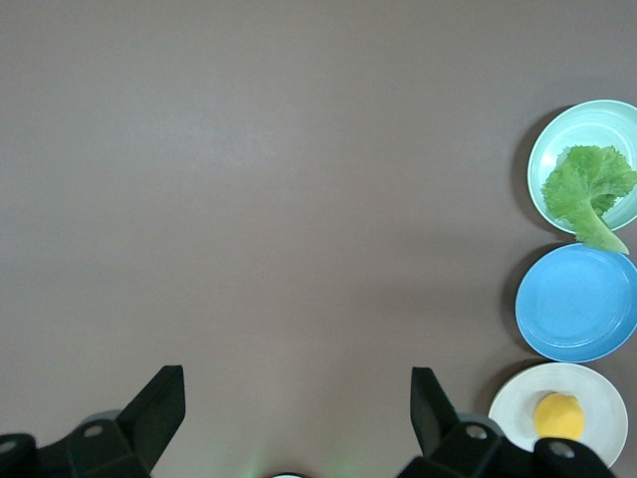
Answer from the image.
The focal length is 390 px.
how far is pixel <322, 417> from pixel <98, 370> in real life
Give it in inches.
16.1 in

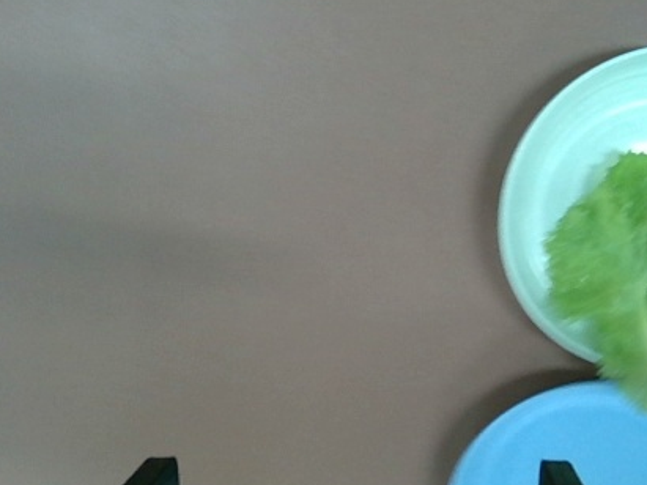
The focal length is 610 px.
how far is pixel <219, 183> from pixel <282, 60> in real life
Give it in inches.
3.5 in

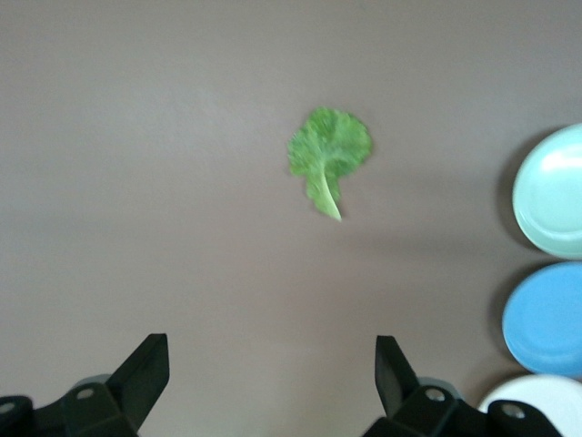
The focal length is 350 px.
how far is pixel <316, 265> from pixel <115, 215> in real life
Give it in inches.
14.3 in

